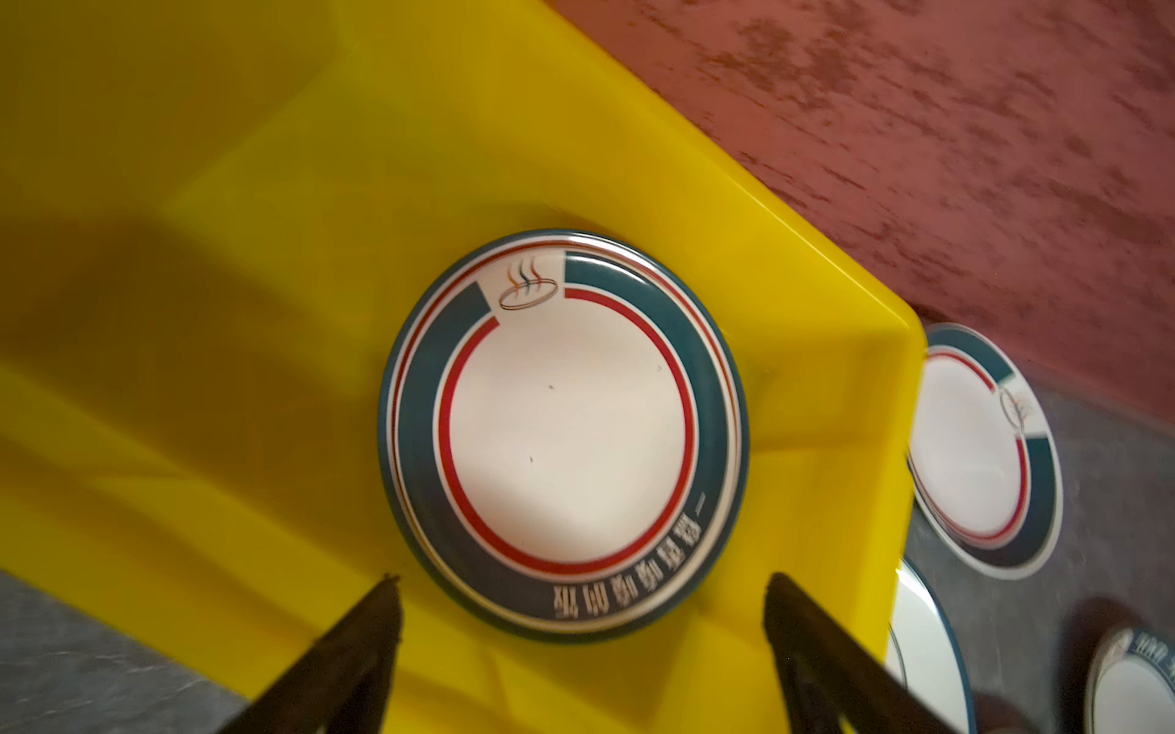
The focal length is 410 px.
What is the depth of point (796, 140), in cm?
25.8
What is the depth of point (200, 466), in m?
0.18
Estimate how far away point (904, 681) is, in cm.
26.2
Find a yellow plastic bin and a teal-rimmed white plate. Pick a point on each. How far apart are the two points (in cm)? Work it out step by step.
Yellow plastic bin: pixel (259, 161), depth ≈ 21.9 cm
Teal-rimmed white plate: pixel (565, 406), depth ≈ 22.5 cm
Difference in the image plane ≈ 20.3 cm
Depth difference = 22.5 − 21.9 = 0.6 cm
Distance = √(difference in the image plane² + depth difference²) = √(20.3² + 0.6²) = 20.3 cm
